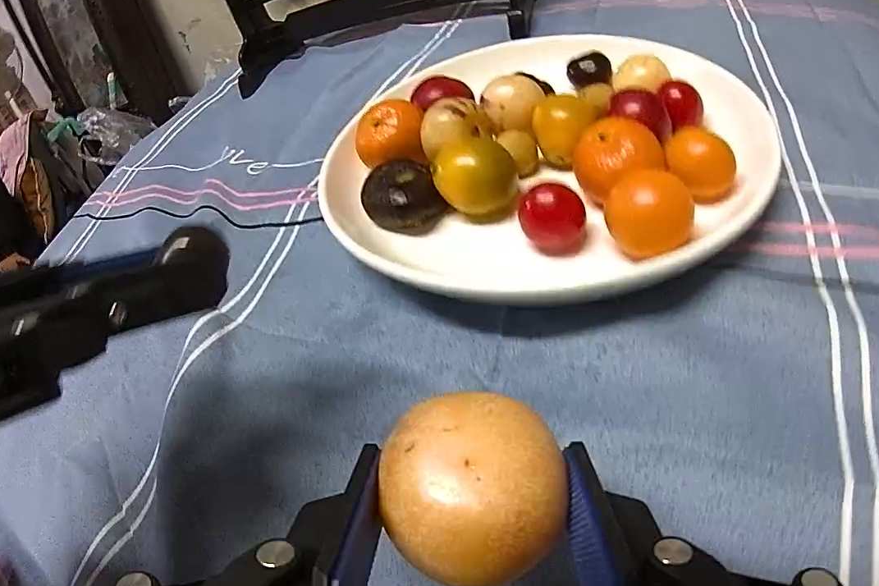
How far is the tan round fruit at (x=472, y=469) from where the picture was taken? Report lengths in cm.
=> 9.8 cm
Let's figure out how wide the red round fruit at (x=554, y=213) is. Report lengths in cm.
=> 3.0 cm
